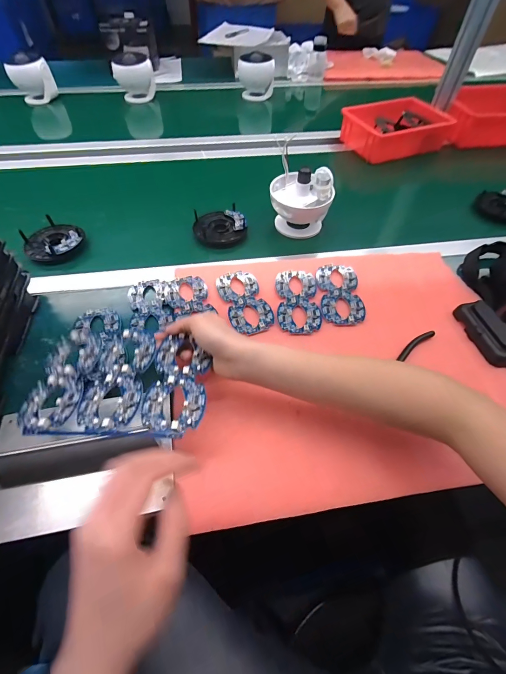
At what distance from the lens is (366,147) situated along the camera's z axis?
81.4 centimetres

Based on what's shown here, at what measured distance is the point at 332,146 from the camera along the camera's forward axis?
3.039 ft

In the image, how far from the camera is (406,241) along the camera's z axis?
121.6cm

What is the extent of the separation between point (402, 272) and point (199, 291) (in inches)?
13.88

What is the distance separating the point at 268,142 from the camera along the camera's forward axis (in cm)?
62.5

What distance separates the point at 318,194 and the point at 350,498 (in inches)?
19.94

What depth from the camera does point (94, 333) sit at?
468 millimetres

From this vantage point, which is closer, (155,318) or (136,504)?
(136,504)

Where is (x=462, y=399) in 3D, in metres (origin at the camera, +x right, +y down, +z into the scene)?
(0.192, 0.057, 0.290)

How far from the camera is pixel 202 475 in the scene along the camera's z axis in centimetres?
35.5

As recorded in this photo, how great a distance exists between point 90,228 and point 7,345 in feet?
1.031

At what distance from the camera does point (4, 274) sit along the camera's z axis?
0.454 m

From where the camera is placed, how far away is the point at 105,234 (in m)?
0.662

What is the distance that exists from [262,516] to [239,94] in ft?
4.239

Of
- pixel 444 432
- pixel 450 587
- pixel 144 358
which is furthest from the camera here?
pixel 450 587

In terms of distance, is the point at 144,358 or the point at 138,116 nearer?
the point at 144,358

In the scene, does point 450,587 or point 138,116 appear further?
point 138,116

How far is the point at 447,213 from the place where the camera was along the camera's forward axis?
950mm

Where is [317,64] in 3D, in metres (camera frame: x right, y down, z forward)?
(0.239, -1.012, 1.181)

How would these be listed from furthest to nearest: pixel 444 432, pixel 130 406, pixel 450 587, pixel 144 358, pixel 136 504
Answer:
pixel 450 587 > pixel 144 358 > pixel 130 406 > pixel 444 432 > pixel 136 504

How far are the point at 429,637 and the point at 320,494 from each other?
0.290 m

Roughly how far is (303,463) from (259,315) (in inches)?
8.54

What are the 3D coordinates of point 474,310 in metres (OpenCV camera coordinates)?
(0.329, -0.040, 0.474)
